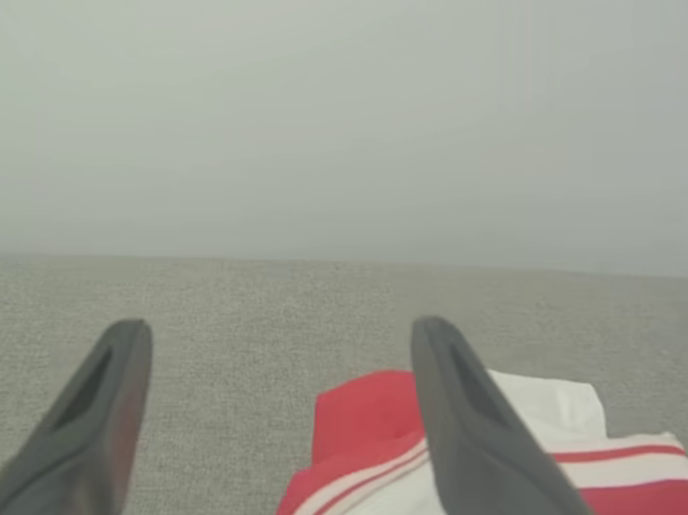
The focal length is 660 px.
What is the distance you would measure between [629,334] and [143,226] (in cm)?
43.4

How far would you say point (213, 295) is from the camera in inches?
15.57

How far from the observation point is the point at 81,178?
1.958 feet

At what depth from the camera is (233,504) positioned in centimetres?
24.9

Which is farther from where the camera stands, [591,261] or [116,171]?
[591,261]

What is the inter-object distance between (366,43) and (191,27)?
0.148m

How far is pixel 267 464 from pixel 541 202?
478mm

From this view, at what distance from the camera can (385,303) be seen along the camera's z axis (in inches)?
15.93

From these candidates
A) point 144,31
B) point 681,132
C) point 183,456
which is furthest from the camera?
point 681,132

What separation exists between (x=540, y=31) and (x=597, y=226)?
0.210m

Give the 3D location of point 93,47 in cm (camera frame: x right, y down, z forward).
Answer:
(-21.0, -17.6, 54.7)

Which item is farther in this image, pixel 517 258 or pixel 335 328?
pixel 517 258

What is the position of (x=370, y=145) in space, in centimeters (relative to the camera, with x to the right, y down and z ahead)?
(2.3, -10.3, 61.6)

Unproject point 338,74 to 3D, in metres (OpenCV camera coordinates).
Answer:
(-0.006, -0.159, 0.583)

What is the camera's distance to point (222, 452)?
10.74 inches

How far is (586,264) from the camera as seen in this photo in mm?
708

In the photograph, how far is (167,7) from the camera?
1.773 feet

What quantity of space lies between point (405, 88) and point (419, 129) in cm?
4.1

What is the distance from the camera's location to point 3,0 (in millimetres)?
522

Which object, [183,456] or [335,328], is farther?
[335,328]

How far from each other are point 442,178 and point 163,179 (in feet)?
0.862

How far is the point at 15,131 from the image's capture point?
57.0 cm

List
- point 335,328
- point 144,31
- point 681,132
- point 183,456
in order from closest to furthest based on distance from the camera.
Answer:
point 183,456, point 335,328, point 144,31, point 681,132
